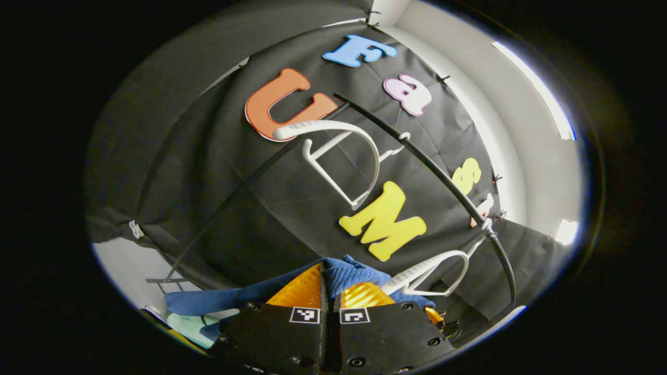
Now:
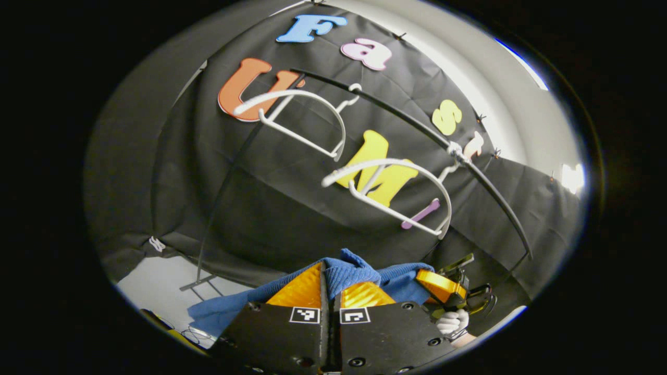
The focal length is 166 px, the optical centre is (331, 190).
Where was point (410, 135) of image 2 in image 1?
[429, 192]
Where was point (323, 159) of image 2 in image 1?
[337, 202]
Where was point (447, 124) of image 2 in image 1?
[465, 184]
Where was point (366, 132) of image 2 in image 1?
[386, 183]
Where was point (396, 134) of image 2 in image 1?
[415, 189]
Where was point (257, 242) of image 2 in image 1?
[240, 265]
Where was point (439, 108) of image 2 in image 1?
[461, 166]
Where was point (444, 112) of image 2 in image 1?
[465, 171]
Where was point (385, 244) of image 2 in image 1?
hidden
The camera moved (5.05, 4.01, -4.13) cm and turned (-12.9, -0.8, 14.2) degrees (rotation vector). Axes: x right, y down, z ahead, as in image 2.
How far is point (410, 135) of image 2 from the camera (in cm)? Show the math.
In image 1: (429, 192)
Lens distortion: too large to triangulate
Depth ≈ 63.8 cm
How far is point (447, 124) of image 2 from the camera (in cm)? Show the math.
In image 1: (465, 184)
Lens distortion: too large to triangulate
Depth ≈ 63.7 cm
